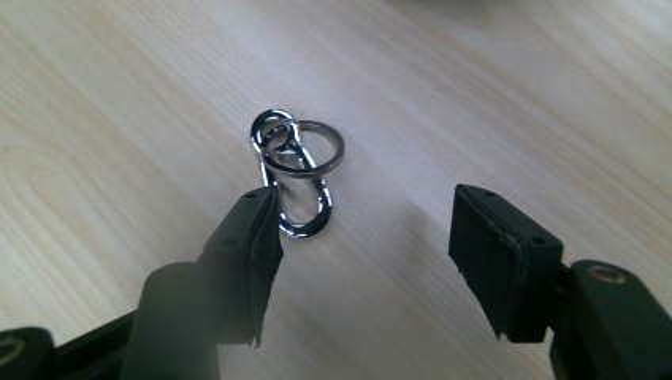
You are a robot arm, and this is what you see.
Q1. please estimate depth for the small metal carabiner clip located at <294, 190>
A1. 13.1 cm

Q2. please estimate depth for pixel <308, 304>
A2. 12.6 cm

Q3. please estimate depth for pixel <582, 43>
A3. 13.8 cm

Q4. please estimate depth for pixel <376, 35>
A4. 13.9 cm

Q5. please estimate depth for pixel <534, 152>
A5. 13.2 cm

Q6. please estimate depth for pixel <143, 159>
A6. 13.4 cm

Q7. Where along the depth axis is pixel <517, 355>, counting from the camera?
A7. 12.3 cm

